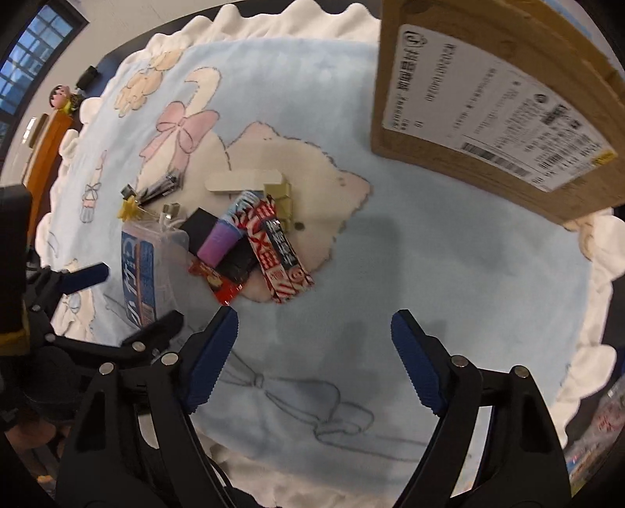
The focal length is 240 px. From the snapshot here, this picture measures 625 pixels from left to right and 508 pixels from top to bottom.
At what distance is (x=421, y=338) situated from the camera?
8.0cm

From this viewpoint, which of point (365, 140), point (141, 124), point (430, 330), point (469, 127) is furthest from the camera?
point (141, 124)

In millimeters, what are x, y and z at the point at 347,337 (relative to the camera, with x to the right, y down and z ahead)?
(23, 59, 149)

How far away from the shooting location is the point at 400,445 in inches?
5.08

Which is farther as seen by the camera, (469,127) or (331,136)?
(331,136)

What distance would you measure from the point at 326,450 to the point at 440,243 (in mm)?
178

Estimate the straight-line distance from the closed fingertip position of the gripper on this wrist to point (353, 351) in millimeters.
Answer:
44

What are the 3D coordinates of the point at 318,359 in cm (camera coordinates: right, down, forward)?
(0.3, 7.6, 14.9)

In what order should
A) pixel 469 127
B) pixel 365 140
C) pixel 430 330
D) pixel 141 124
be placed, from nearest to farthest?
pixel 469 127
pixel 430 330
pixel 365 140
pixel 141 124

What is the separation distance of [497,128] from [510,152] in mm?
23

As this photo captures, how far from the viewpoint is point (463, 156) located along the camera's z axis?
11.9 cm

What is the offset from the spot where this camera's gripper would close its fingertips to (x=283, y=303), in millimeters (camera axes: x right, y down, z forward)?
(-21, 1, 28)

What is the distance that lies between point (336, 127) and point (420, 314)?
0.486ft

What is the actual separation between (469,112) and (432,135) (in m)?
0.031

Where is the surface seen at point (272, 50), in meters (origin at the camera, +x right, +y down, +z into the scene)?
(-0.044, -0.211, 0.191)

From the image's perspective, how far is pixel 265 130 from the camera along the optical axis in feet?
0.586

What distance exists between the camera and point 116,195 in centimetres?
19.8

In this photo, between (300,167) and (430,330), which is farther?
(300,167)

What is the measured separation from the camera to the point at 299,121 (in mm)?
175

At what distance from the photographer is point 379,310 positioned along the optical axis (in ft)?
0.486

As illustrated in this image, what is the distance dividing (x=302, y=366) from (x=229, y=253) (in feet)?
0.302

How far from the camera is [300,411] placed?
0.476 ft

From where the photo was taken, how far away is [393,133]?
127mm

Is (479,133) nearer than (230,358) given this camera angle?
Yes

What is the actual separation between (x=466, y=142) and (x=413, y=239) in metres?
0.073

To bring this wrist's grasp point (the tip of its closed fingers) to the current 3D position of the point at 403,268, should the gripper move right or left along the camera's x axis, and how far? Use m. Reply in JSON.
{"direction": "right", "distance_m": 0.058}

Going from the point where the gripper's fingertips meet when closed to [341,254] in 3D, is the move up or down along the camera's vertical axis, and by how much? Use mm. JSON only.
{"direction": "up", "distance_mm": 32}
